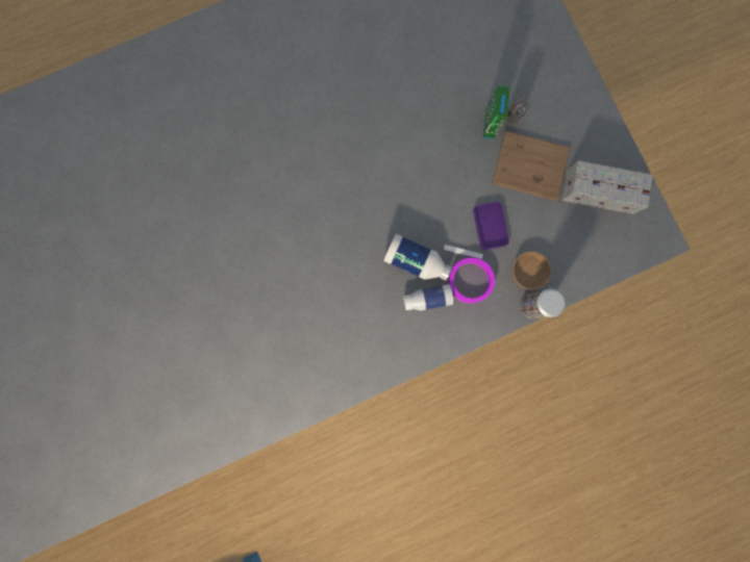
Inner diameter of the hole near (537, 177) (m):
0.022 m
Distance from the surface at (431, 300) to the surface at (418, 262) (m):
0.081 m
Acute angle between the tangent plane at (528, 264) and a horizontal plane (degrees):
0 degrees
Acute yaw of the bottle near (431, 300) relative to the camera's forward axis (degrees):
76 degrees
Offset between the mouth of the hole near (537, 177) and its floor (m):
0.008 m
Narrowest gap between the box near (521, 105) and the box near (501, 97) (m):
0.020 m
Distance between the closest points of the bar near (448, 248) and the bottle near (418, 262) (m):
0.024 m
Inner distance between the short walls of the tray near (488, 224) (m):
0.092 m
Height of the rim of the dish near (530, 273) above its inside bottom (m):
0.023 m
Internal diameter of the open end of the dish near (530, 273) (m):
0.075 m
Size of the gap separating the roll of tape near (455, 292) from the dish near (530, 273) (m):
0.039 m
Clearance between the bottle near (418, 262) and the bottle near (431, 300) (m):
0.010 m
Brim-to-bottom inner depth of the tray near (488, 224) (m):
0.012 m
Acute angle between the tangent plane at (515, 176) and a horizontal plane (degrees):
0 degrees
